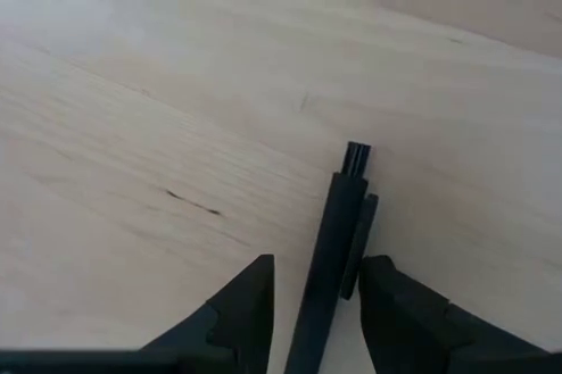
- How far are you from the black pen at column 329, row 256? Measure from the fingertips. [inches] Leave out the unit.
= 0.3
